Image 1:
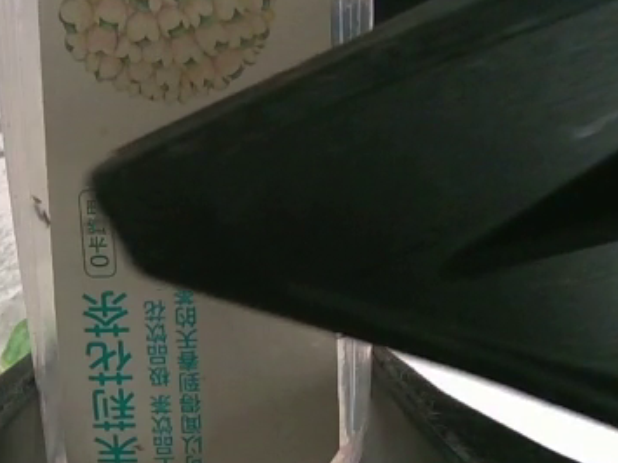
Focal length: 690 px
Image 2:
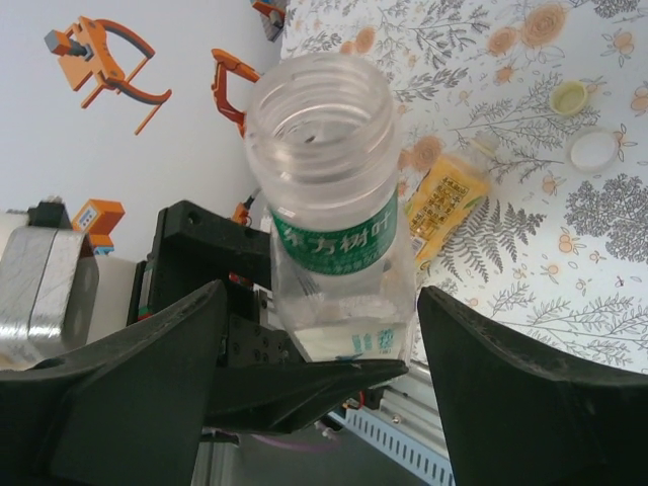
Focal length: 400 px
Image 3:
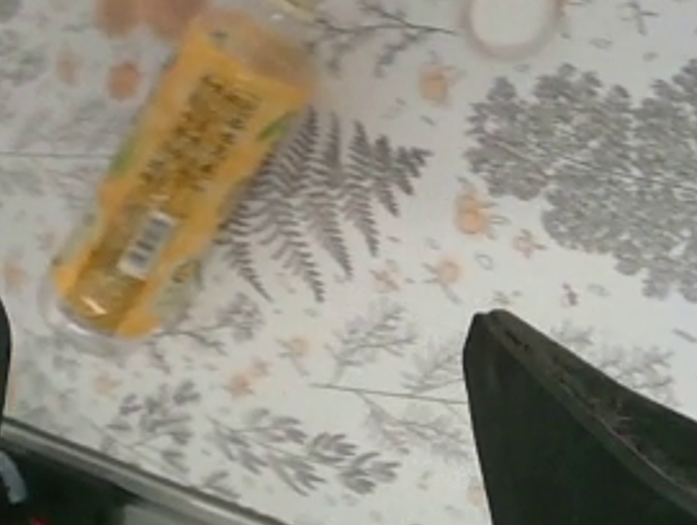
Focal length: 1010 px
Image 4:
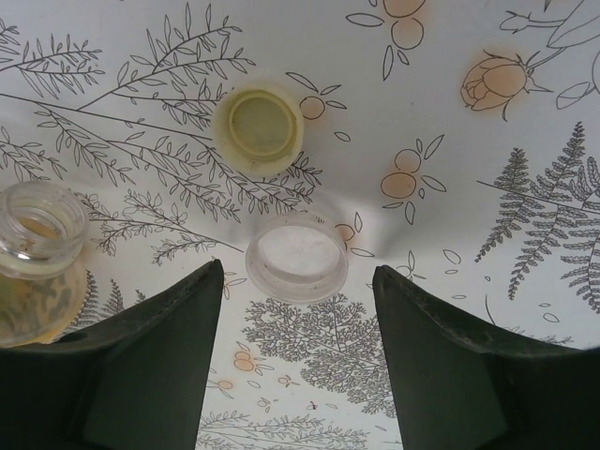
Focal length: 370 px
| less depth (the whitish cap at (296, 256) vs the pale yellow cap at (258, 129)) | the pale yellow cap |
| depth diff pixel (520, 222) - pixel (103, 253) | -3 centimeters |
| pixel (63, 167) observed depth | 15 centimeters |
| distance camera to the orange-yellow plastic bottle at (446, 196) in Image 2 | 40 centimeters |
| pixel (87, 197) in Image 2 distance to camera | 63 centimeters |
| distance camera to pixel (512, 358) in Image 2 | 8 centimeters |
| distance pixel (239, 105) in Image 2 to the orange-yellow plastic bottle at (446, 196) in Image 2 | 54 centimeters |
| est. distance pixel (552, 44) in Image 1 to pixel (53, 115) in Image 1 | 6 centimeters |
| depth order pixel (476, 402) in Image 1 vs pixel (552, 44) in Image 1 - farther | pixel (476, 402) in Image 1 |
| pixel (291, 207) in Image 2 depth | 11 centimeters |
